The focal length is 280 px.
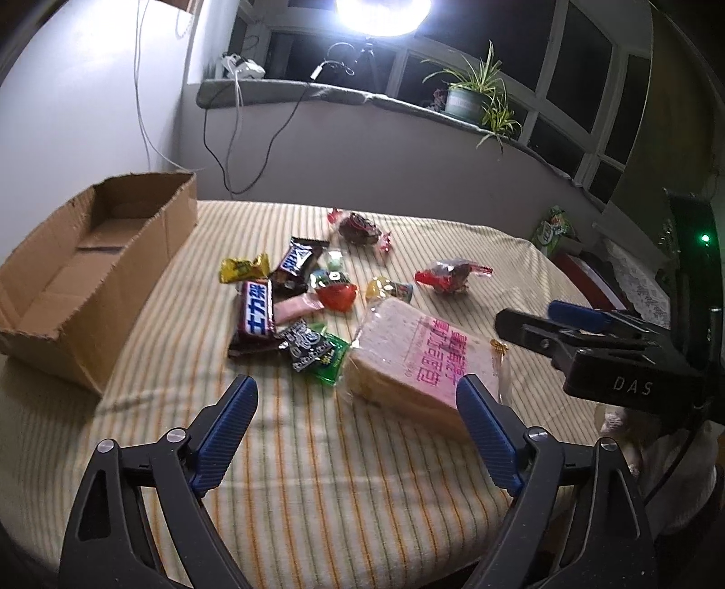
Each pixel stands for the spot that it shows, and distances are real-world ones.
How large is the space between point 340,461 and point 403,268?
0.737 ft

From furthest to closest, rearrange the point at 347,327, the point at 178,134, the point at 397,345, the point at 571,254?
the point at 571,254
the point at 178,134
the point at 347,327
the point at 397,345

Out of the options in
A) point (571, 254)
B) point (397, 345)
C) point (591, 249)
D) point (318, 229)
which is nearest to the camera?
point (397, 345)

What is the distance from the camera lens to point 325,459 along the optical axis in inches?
5.52

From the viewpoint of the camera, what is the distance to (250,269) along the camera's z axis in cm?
24.1

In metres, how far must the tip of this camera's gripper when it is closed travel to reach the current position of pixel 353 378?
0.039

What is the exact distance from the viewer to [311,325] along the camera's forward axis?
8.23 inches

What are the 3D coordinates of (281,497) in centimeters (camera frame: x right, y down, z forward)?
(-4.0, 10.4, 11.7)

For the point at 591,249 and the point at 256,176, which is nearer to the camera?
the point at 256,176

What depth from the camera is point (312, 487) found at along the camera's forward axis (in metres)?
0.126

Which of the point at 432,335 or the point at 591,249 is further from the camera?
the point at 591,249

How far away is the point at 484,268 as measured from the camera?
288 mm

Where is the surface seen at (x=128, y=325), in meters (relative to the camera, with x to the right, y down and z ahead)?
(-0.173, 0.019, 0.158)

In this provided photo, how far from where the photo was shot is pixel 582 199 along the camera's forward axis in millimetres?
788

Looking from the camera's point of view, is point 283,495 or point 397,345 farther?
point 397,345

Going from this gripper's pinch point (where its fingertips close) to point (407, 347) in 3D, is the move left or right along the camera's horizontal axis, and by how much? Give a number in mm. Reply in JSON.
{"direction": "right", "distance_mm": 33}

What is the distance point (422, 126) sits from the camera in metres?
0.605

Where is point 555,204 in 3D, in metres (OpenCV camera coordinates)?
(0.735, -0.359, 0.796)

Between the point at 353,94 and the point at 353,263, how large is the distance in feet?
1.664

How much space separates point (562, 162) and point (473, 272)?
1.947 meters

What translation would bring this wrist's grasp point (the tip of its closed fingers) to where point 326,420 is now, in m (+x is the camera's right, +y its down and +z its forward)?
(-0.019, 0.038, 0.029)

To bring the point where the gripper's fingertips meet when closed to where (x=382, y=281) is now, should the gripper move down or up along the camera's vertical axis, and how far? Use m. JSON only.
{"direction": "up", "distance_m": 0.053}

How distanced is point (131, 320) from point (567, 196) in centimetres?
121.6

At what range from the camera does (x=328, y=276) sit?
0.816ft

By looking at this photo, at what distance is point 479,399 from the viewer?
0.295 ft

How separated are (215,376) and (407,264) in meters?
0.240

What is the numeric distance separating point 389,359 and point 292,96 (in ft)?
2.110
